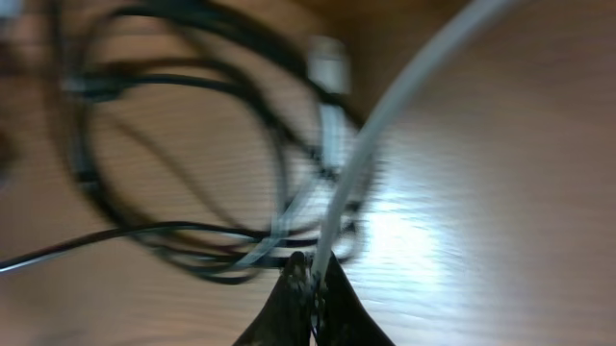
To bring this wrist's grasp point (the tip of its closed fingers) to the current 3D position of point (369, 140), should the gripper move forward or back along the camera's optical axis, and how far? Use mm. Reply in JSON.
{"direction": "forward", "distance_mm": 47}

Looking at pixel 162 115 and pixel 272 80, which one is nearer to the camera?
pixel 272 80

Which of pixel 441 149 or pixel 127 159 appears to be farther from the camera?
pixel 127 159

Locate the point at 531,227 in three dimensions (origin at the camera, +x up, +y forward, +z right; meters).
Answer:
(-0.025, 0.138, 0.101)

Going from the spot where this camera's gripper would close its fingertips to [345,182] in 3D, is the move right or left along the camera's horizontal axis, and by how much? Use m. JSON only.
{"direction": "right", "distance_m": 0.020}

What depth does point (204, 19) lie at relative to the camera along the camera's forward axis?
13.9 cm

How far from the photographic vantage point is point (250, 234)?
178 mm

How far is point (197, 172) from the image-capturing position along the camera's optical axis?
17.2 centimetres

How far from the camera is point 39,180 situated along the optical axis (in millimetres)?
205

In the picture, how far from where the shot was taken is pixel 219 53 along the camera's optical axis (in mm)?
144

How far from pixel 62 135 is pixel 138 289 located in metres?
0.116

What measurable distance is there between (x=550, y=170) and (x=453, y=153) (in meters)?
0.038

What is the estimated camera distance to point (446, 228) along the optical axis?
148mm

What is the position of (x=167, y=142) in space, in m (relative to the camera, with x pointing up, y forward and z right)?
(0.016, 0.169, -0.075)

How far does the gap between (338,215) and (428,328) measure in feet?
0.274

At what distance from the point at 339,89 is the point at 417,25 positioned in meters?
0.039

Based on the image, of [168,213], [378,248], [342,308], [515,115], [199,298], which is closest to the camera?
[342,308]

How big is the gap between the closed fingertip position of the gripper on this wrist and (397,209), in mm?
73

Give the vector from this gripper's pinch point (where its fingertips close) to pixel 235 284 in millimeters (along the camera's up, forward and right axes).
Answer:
(-36, 101, -44)

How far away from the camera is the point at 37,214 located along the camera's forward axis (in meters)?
0.220

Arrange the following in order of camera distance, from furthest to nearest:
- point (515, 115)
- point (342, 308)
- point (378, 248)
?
point (378, 248)
point (515, 115)
point (342, 308)

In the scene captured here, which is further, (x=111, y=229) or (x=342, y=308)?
(x=111, y=229)

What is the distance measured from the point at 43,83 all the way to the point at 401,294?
23.2 centimetres

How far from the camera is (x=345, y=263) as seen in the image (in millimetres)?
170

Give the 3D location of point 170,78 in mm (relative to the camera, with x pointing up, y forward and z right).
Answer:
(46, 154, -67)

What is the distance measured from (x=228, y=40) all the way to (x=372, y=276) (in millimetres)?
139

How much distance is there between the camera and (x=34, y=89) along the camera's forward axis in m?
0.178
